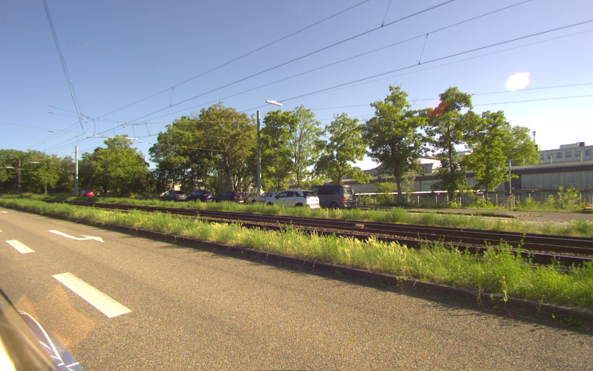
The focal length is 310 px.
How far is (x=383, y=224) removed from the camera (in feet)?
41.6

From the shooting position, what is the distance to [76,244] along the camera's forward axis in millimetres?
8724

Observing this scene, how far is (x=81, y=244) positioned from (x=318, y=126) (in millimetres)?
33463

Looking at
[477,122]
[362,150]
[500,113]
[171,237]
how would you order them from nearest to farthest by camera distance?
[171,237], [477,122], [500,113], [362,150]

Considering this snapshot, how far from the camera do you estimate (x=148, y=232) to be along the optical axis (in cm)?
976

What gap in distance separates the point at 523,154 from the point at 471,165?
6792 centimetres

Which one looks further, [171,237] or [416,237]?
[416,237]

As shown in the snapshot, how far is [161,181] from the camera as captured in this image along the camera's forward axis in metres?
57.0

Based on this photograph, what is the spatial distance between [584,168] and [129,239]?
4576 centimetres

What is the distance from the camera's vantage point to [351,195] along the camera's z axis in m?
23.3

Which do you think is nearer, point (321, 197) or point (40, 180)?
point (321, 197)

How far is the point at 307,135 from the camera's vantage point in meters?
41.0

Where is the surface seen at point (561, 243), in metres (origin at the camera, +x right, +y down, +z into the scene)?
(7.47, 1.58, 8.54)

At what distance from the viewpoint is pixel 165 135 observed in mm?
46494

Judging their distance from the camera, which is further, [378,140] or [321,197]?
[378,140]

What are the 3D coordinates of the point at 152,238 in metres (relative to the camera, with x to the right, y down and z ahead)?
(-4.33, 1.62, 9.53)

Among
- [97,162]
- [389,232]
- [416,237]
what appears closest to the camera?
[416,237]

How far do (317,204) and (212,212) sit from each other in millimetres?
7047

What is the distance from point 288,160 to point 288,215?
69.2 feet

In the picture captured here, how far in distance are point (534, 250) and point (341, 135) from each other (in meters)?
28.0

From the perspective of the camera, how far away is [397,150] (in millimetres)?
26376

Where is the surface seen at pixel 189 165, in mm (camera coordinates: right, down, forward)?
(-17841, -3199, 53619)

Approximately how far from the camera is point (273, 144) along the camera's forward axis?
3483 centimetres
